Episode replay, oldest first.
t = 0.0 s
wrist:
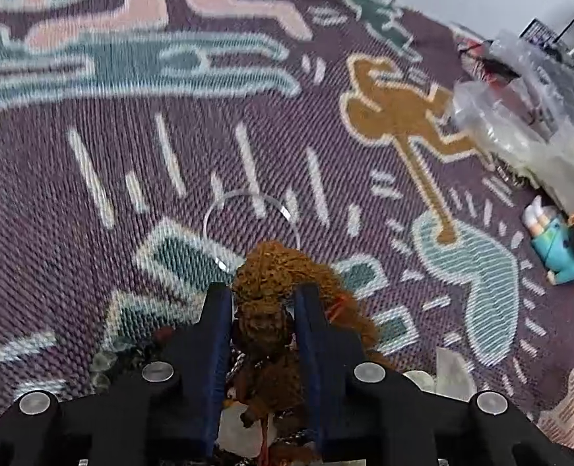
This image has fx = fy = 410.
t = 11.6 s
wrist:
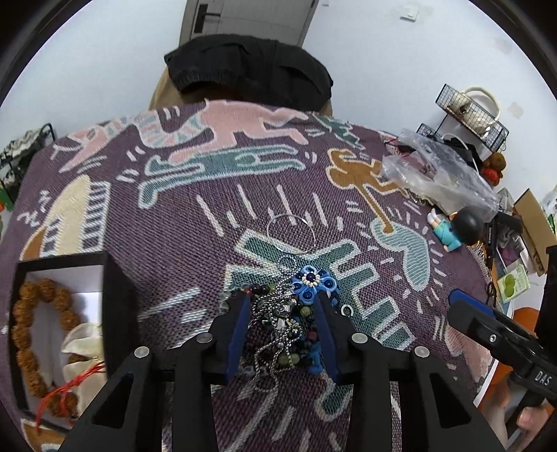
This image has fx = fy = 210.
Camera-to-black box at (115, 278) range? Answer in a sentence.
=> The black box at (115, 278) sits 10.2 cm from the camera.
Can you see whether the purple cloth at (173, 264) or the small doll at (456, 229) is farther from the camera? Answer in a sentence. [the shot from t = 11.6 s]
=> Checking the purple cloth at (173, 264) against the small doll at (456, 229), the farther from the camera turns out to be the small doll.
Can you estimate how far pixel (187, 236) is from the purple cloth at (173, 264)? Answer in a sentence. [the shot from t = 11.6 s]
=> The distance of the purple cloth at (173, 264) from pixel (187, 236) is about 3.0 cm.
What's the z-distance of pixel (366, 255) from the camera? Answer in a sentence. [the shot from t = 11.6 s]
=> The distance from the camera to pixel (366, 255) comes out to 22.5 cm.
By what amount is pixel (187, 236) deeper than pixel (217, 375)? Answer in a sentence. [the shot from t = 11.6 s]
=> The depth offset of pixel (187, 236) relative to pixel (217, 375) is 11.9 cm.
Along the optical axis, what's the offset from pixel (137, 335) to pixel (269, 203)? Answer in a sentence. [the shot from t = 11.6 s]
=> From the viewpoint, pixel (269, 203) is farther than pixel (137, 335) by approximately 11.3 cm.
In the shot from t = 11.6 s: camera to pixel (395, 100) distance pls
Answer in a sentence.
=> Pixel (395, 100) is at a depth of 72.5 cm.
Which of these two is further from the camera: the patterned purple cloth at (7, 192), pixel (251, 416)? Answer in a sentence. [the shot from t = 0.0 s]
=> Of the patterned purple cloth at (7, 192) and pixel (251, 416), the more remote from the camera is the patterned purple cloth at (7, 192).
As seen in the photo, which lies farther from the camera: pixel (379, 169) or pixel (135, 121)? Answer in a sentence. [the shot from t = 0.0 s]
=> Of the pair pixel (379, 169) and pixel (135, 121), the one farther out is pixel (379, 169).
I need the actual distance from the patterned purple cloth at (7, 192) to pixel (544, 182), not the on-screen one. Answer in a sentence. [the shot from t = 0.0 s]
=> Measured point to point, the patterned purple cloth at (7, 192) and pixel (544, 182) are 40.1 cm apart.
